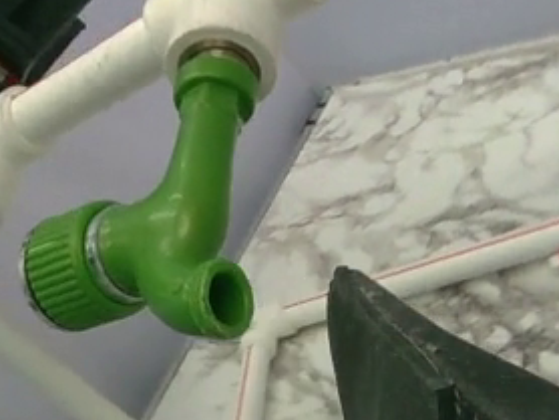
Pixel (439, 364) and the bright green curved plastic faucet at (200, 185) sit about 13.0 centimeters from each other.
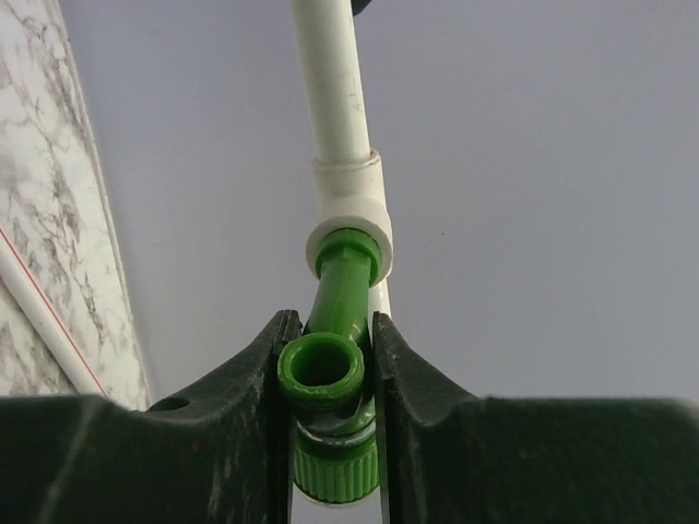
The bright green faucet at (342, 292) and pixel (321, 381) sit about 3.8 centimeters from each other.
